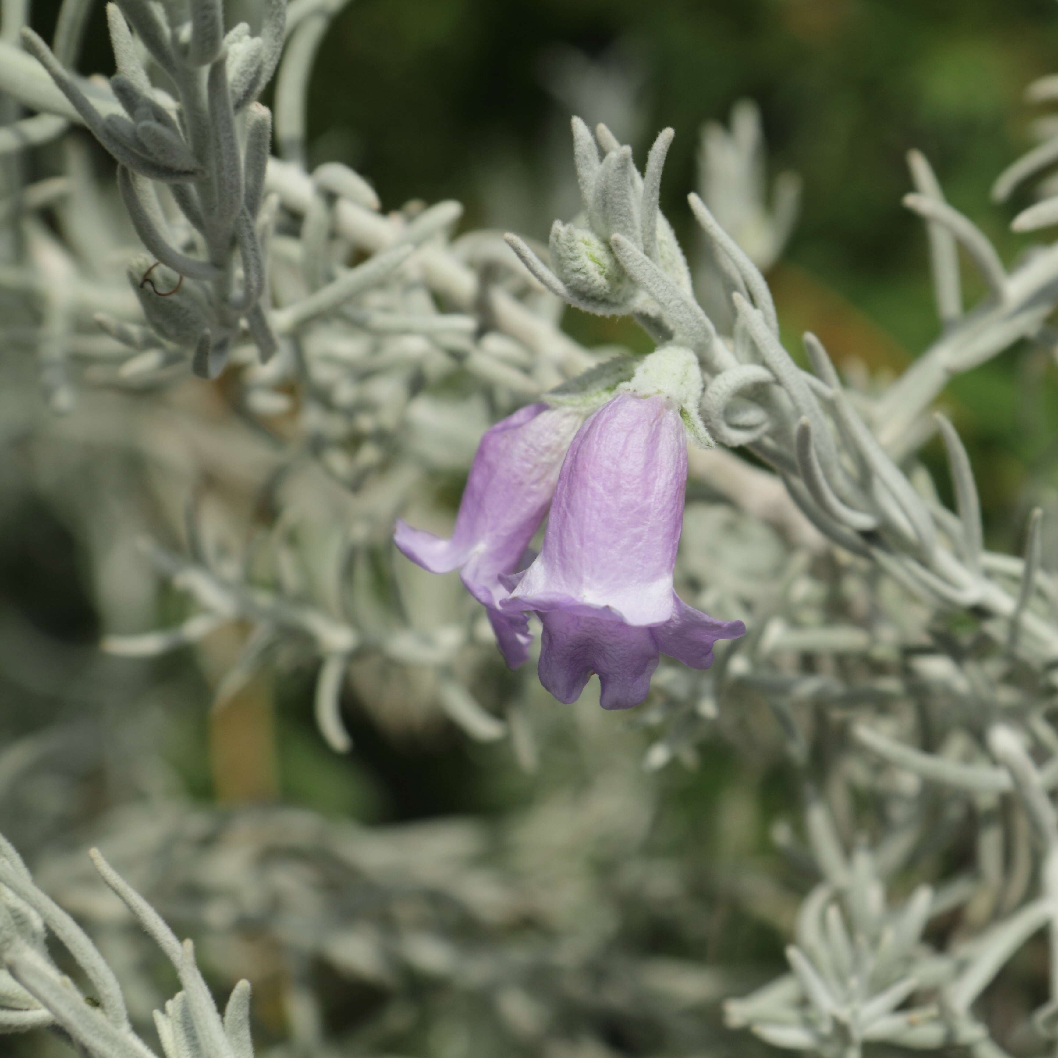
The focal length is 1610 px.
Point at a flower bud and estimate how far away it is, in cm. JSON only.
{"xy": [169, 300], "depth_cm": 12.4}
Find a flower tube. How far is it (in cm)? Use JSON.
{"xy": [617, 557], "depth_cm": 11.4}
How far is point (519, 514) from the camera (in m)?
0.127
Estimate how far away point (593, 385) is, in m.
0.121
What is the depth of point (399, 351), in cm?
16.3
